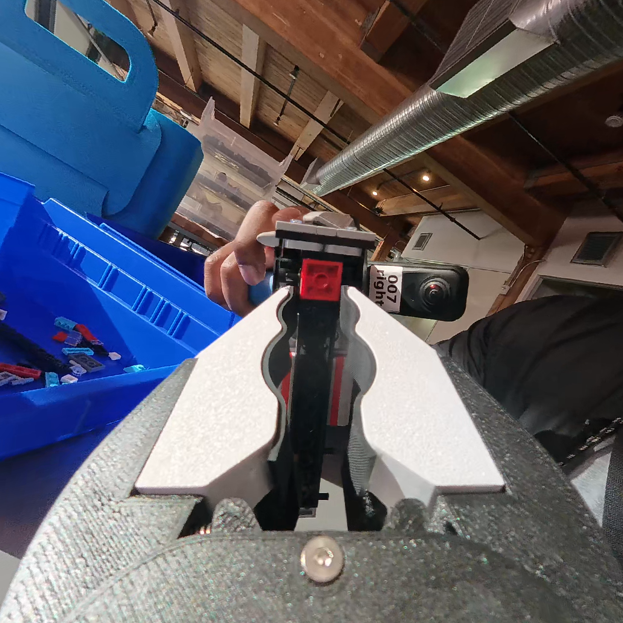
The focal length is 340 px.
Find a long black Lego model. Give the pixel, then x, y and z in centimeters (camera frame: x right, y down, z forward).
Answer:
(311, 382), at (0.0, 3.0, 14.2)

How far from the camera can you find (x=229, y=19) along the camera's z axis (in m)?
4.561

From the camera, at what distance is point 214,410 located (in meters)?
0.079

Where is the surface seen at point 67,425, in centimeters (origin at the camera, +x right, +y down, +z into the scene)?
(-13.2, 6.3, 18.7)

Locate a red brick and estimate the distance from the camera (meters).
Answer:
(320, 279), 0.136 meters

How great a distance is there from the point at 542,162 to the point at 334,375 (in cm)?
497.3

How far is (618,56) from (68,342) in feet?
7.604

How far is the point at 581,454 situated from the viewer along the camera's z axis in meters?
0.275

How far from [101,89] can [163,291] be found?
29.3 centimetres

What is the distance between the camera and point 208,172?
160.5cm

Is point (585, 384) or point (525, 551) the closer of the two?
point (525, 551)

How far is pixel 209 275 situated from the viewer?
263 mm

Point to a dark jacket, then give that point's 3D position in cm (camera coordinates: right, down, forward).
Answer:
(555, 360), at (24.1, 5.0, 33.1)

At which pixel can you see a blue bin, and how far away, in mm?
[89,271], 359 mm

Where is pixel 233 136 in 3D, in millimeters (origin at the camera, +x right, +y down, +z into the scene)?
(-357, -787, 1619)

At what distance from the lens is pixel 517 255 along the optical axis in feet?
15.429

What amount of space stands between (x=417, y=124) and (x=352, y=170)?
1.886 meters

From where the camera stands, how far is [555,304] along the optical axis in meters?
0.383

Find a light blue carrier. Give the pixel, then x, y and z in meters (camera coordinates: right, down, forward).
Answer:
(45, 94), at (-0.316, -0.255, 0.430)

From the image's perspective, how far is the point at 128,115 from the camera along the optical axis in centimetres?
45.5

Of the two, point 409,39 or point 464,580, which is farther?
point 409,39

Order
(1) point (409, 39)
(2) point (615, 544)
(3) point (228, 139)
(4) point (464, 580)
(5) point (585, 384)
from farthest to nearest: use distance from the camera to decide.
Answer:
(1) point (409, 39), (3) point (228, 139), (5) point (585, 384), (2) point (615, 544), (4) point (464, 580)
